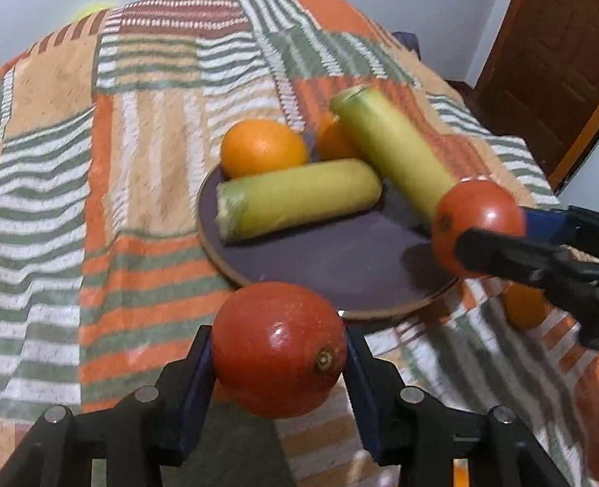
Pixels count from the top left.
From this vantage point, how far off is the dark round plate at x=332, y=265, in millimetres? 196 mm
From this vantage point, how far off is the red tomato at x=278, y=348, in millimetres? 89 mm
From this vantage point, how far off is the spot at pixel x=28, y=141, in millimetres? 230 mm
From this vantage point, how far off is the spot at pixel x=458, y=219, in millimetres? 135 mm
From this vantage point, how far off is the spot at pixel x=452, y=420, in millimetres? 69 mm
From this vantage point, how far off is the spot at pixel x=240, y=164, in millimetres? 203 mm
